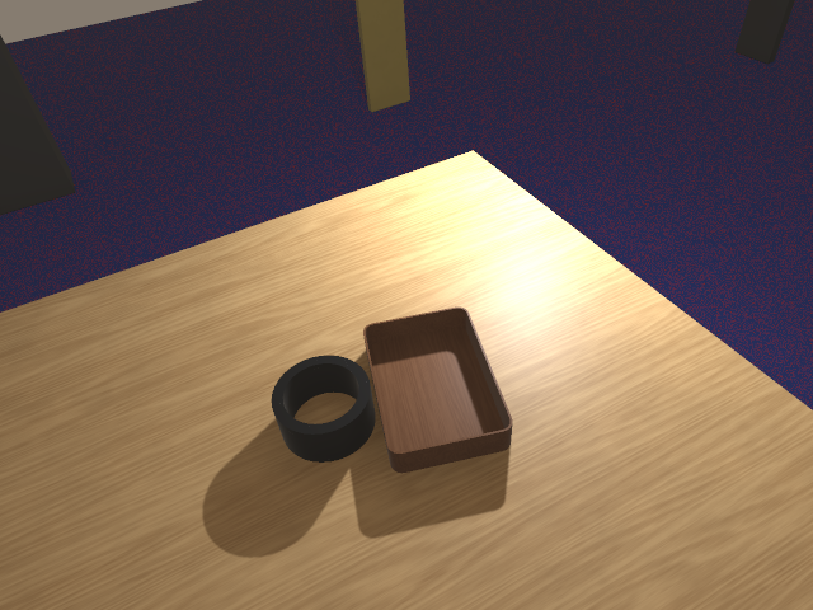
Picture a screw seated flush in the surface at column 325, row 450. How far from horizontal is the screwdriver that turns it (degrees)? Around 0 deg.
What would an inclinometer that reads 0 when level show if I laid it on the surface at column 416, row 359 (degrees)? Around 0 deg.
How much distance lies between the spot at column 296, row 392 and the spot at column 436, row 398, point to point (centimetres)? Around 14.7 centimetres.
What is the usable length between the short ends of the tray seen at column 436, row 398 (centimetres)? Around 17.2 centimetres.
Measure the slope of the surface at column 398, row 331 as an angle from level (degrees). Around 90 deg.
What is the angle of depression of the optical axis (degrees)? Around 43 deg.
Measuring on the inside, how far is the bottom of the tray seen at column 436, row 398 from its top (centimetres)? Around 3.1 centimetres.
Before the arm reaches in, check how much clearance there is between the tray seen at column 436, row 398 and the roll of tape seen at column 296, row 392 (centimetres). Around 0.4 centimetres.
